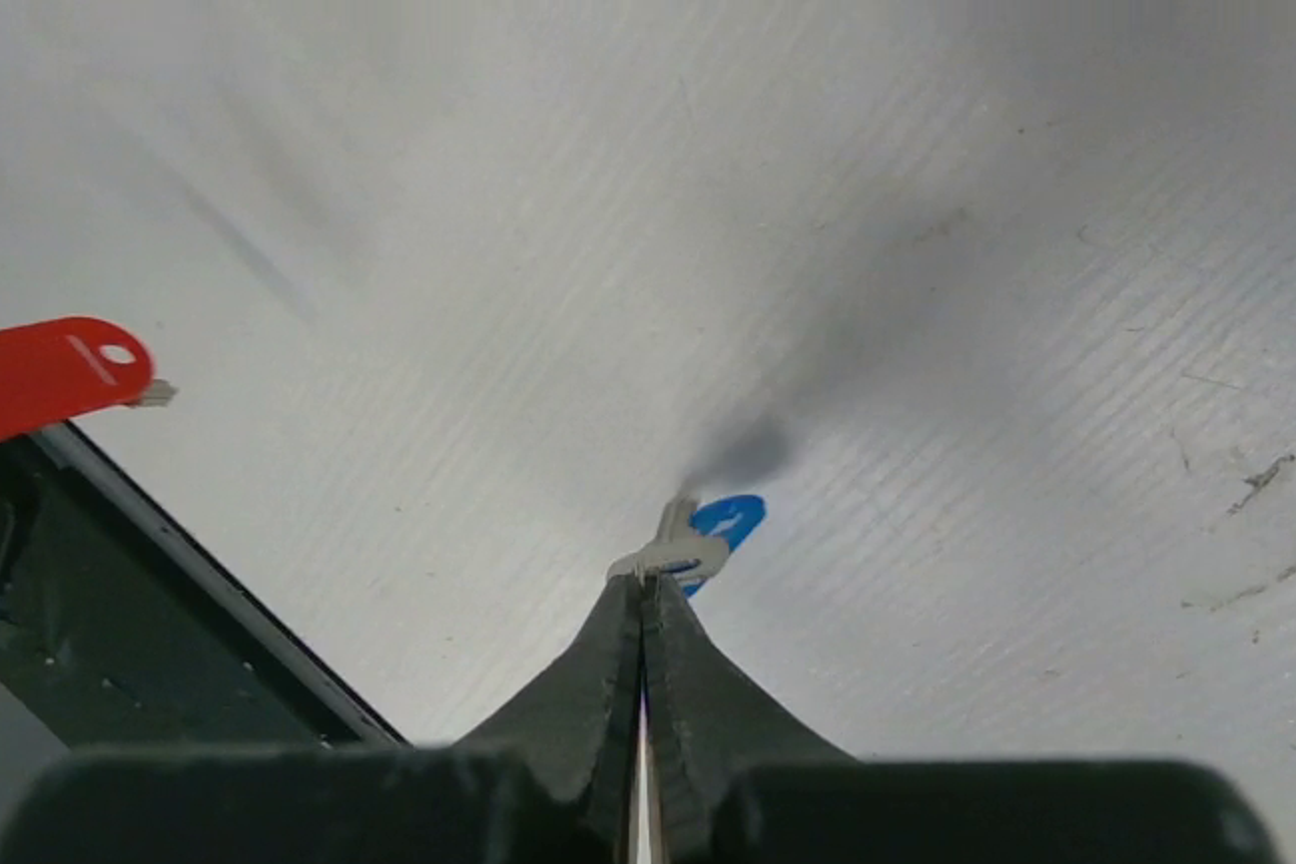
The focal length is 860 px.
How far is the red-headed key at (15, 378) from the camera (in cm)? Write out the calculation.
Actual size ≈ 2.3 cm
Opposite edges: (10, 328), (22, 433)
Size in pixels = √((22 − 10)² + (433 − 328)²) = 106 px
Distance from the camera = focal length × actual size / size in pixels = 860 × 2.3 / 106 = 18.7 cm
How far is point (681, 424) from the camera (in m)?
0.205
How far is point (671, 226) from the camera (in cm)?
18.7
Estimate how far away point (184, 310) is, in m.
0.248
